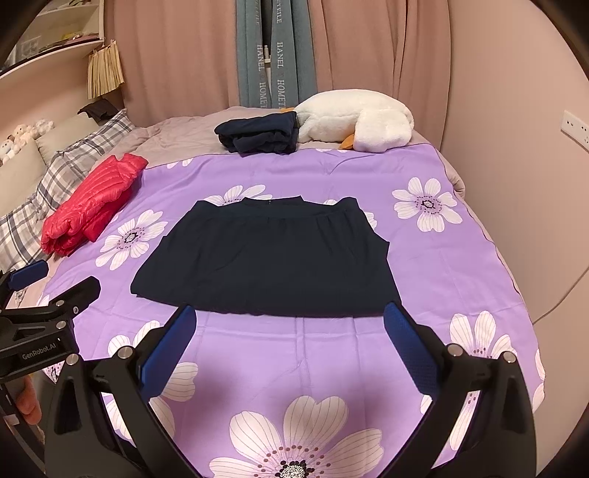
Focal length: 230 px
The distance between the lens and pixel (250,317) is 38 cm.
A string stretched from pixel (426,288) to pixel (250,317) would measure 35 cm.
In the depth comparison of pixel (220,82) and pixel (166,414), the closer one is pixel (166,414).
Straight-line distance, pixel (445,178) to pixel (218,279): 78 cm.
